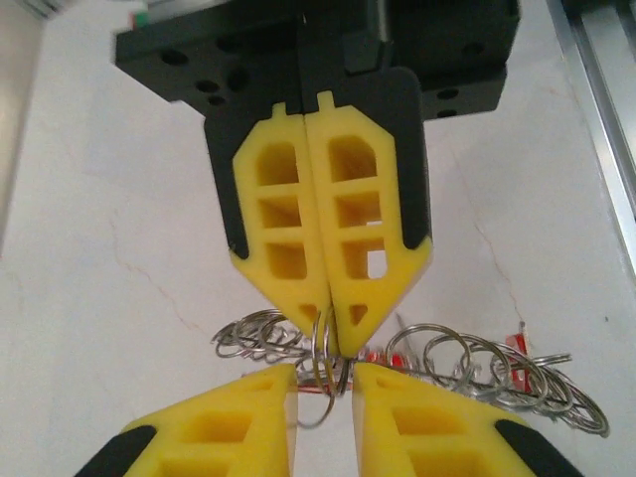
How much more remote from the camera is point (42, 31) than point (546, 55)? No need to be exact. 36 cm.
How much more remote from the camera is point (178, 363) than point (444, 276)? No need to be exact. 8 cm.
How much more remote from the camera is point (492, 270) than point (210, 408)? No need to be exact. 21 cm.
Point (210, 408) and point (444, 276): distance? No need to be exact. 25 cm.
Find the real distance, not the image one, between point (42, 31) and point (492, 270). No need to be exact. 80 cm.
